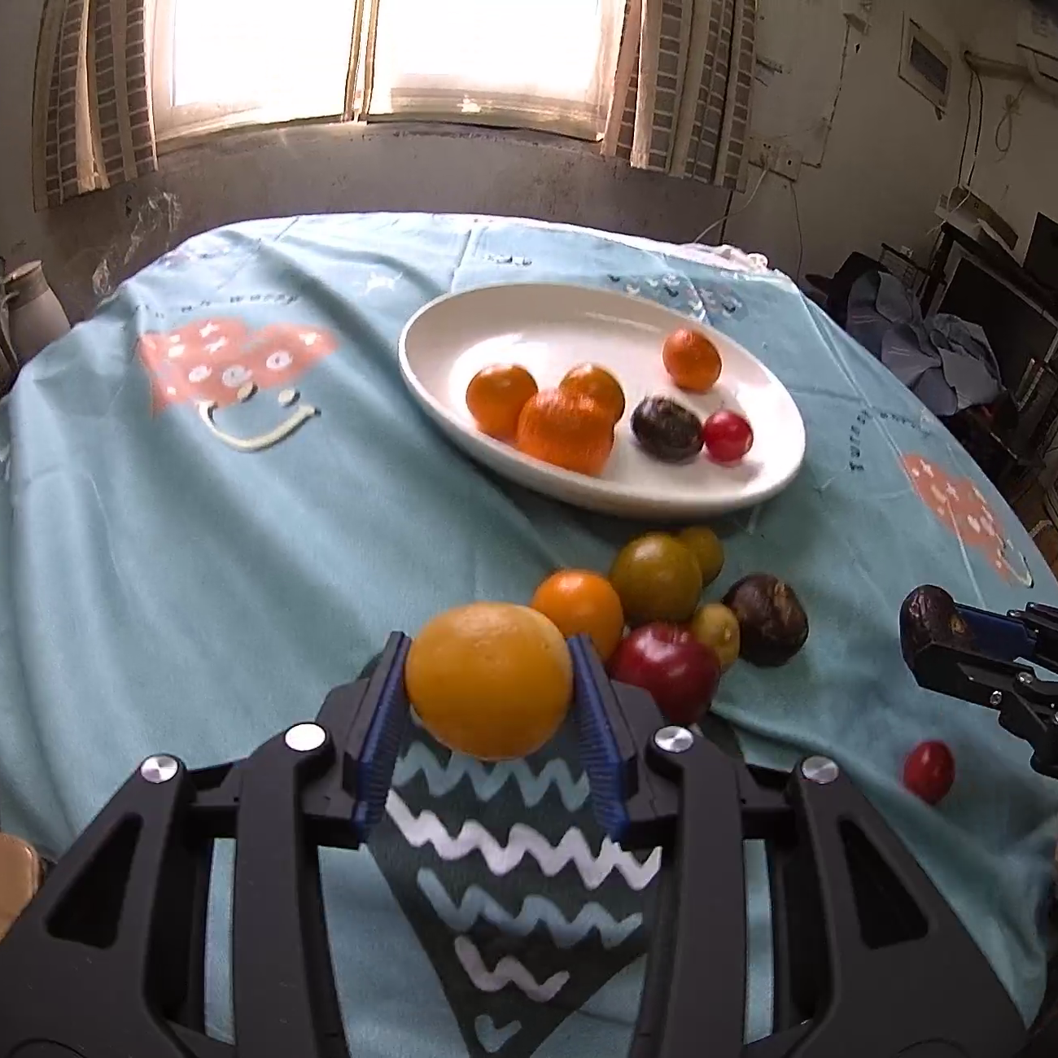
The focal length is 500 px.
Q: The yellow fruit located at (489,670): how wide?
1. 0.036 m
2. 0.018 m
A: 1. 0.036 m
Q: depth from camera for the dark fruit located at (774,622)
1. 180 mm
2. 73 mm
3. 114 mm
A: 1. 180 mm
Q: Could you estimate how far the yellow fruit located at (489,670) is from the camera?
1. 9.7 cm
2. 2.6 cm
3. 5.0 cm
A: 1. 9.7 cm
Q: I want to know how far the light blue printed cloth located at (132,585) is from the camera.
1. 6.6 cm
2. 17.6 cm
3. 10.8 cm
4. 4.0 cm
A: 2. 17.6 cm
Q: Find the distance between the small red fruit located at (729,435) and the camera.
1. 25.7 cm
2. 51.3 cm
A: 1. 25.7 cm
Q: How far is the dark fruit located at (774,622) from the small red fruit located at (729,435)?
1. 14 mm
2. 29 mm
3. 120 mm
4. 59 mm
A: 3. 120 mm
